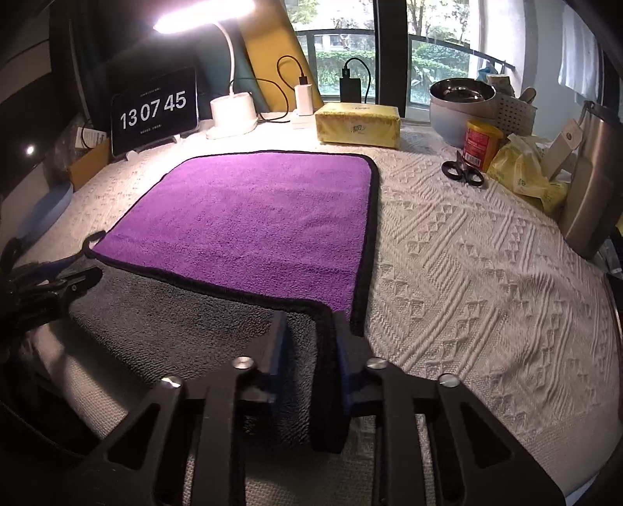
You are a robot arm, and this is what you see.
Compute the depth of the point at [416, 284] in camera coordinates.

The point at [416, 284] is at a depth of 14.8 cm.

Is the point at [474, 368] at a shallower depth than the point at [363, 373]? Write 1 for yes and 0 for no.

0

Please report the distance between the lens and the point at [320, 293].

Judging by eye, the point at [320, 293] is 14.7 cm from the camera.

